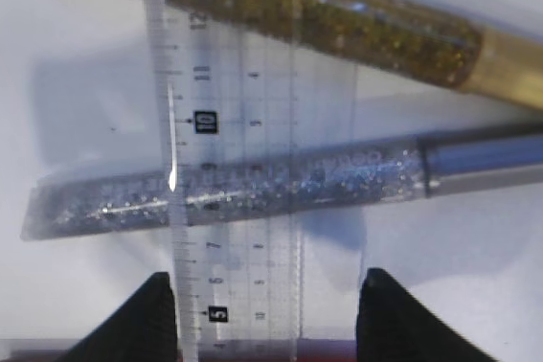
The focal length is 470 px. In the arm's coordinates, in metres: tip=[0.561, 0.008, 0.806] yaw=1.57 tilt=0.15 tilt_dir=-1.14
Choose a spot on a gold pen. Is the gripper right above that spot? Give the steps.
Gold pen: pixel (372, 28)
Spot straight below the gripper: (263, 283)
Gap right in the image ≈ 0.021 m
Gap up in the image ≈ 0.063 m
Image right, in the arm's axes = (cos(yaw), sin(yaw)) = (cos(1.57), sin(1.57)) = (0.001, 1.000)
Image up, in the arm's axes = (-sin(yaw), cos(yaw)) = (-1.000, 0.001)
Move = gap right × image right + gap up × image up = 0.021 × (0.001, 1.000) + 0.063 × (-1.000, 0.001) = (-0.063, 0.021) m
New position = tip + move = (0.561, 0.008) + (-0.063, 0.021) = (0.498, 0.029) m
Distance to move = √((-0.063)² + 0.021²) = 0.066 m
Lined up (within 0.02 m)? 0.066 ≥ 0.02, so no
